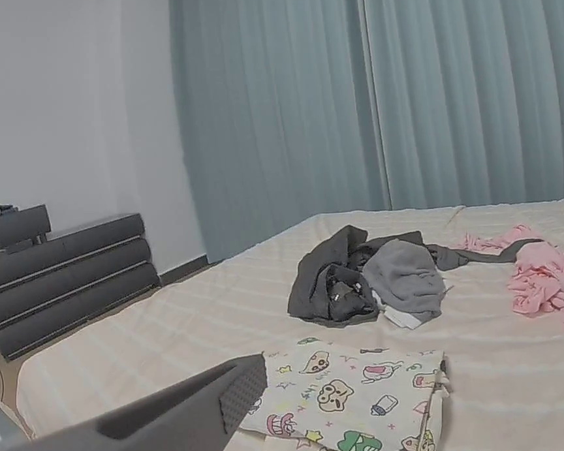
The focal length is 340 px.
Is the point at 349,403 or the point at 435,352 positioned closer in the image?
the point at 349,403

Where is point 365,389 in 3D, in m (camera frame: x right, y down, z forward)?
(0.096, 0.218, 0.421)

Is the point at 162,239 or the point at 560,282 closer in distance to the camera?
the point at 560,282

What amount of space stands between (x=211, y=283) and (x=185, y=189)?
1.804m

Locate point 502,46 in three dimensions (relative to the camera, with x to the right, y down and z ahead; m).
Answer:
(1.017, -0.886, 1.253)

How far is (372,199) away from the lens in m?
1.920

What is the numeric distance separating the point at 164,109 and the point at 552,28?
2.652 m

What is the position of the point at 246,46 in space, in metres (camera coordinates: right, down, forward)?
(-0.302, -1.172, 2.177)

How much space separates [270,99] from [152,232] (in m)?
1.294

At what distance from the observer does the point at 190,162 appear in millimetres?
2743

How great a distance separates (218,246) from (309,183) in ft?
3.464

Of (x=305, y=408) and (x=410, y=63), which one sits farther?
(x=410, y=63)

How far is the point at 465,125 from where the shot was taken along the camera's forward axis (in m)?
1.485

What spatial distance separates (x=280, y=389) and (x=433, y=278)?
426 mm

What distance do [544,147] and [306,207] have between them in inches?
58.86

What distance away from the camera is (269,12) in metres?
2.007

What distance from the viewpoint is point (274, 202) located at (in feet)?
7.885

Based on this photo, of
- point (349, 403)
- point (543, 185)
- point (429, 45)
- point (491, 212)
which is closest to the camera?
point (349, 403)

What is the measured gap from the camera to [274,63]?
6.831 ft

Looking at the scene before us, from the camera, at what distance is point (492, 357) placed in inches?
16.85

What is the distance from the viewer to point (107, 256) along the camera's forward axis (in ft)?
7.659

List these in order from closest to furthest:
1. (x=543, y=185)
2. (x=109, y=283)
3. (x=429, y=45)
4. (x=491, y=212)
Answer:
(x=491, y=212)
(x=543, y=185)
(x=429, y=45)
(x=109, y=283)

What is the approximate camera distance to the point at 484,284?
652 mm
